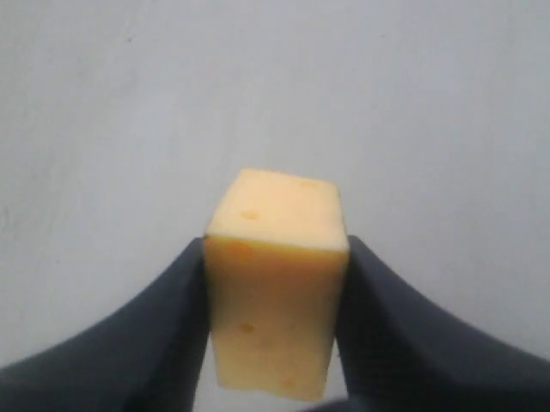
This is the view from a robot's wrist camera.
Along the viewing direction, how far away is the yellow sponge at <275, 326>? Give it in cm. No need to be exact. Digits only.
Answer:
11
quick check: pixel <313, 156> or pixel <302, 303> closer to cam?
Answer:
pixel <302, 303>
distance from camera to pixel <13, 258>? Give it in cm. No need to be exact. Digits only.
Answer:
22
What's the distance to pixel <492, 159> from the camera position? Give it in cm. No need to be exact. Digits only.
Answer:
26
